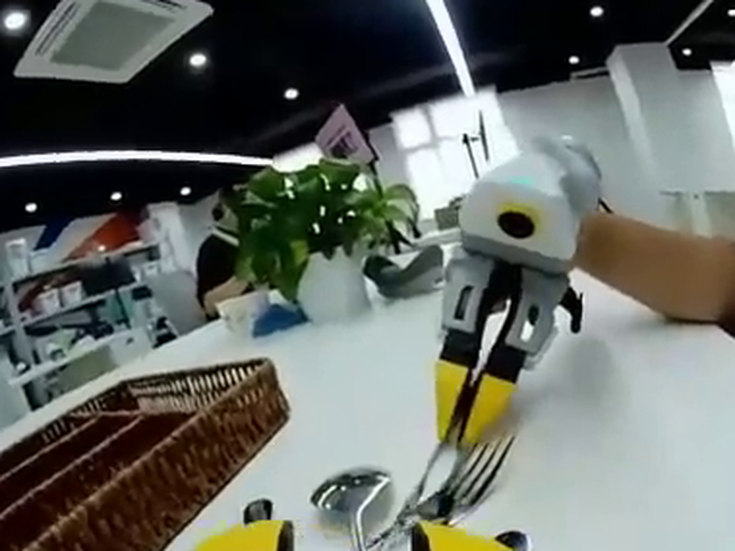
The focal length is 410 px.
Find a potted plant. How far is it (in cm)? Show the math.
Location: (310, 221)
Edge pixels: (277, 288), (350, 163)
Apparent size = sqrt((350 - 277)**2 + (288 - 163)**2) = 145 px
Physical size ~ 26.5 cm
Depth = focal length * physical size / apparent size = 410 * 26.5 / 145 = 74.9 cm
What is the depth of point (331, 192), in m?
0.700
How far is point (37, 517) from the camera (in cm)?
18.9
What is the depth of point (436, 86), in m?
4.190
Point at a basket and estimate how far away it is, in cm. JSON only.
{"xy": [84, 511], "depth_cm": 15.9}
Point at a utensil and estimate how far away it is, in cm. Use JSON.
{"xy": [345, 495], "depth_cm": 20.5}
